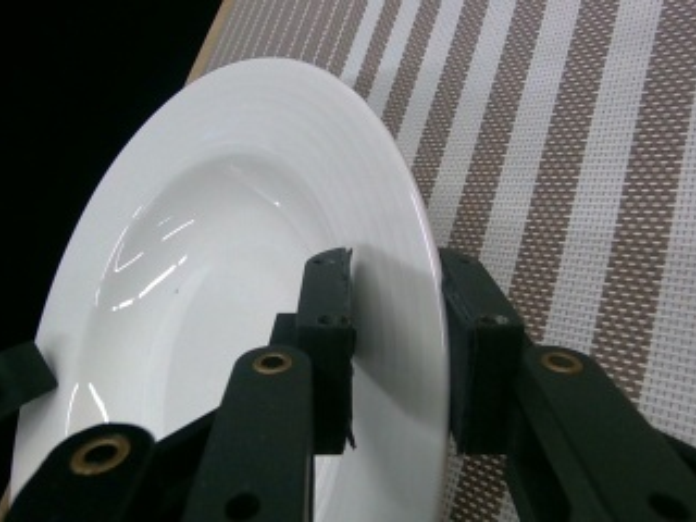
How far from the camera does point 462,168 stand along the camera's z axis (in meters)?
0.152

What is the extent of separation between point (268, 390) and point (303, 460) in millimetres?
13

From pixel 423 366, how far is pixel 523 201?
75 millimetres

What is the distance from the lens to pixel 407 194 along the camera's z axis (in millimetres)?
86

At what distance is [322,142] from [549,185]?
65 millimetres

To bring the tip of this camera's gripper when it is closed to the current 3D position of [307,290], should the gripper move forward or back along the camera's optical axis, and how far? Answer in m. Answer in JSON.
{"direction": "back", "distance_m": 0.031}

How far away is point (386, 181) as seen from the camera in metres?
0.091

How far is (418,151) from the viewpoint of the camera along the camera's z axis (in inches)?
6.60

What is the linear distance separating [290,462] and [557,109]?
0.420 feet

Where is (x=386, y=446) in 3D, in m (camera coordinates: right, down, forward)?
(0.007, 0.032, 0.081)

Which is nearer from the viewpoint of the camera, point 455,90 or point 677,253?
point 677,253

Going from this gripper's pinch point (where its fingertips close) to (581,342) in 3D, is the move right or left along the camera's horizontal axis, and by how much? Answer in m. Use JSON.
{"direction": "right", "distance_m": 0.046}

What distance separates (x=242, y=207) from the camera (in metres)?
0.174

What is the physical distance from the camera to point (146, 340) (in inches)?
7.90

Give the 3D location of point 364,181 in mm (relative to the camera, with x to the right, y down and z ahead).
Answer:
(3, -16, 95)

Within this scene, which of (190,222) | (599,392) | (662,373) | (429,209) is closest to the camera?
(599,392)

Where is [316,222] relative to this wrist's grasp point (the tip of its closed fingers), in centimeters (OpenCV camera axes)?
(-1.8, -1.6, 1.2)

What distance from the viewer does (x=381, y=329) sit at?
88 millimetres

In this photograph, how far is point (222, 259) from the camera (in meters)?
0.185

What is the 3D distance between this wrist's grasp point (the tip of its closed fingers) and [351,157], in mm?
32

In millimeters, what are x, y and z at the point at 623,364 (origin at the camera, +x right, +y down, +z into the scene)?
(61, 23, 104)

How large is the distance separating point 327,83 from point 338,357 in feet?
0.227

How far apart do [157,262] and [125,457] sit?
0.509ft

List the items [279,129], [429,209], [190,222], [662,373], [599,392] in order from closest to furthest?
[599,392] → [662,373] → [279,129] → [429,209] → [190,222]

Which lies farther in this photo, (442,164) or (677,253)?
(442,164)

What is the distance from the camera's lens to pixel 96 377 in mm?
199

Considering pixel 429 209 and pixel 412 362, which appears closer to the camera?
pixel 412 362
